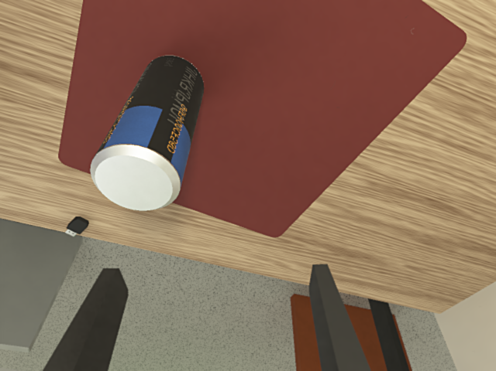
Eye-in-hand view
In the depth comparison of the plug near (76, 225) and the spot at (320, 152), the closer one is the spot at (320, 152).
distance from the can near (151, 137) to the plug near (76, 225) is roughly 29.4 centimeters
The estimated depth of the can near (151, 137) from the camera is 18.9 centimeters.
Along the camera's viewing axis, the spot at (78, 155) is 35.1 centimeters out.
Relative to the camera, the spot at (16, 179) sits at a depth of 37.7 centimeters.
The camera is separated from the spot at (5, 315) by 155.2 centimeters.
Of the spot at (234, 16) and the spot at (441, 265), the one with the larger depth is the spot at (441, 265).
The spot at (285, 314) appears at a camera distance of 261.6 centimeters.
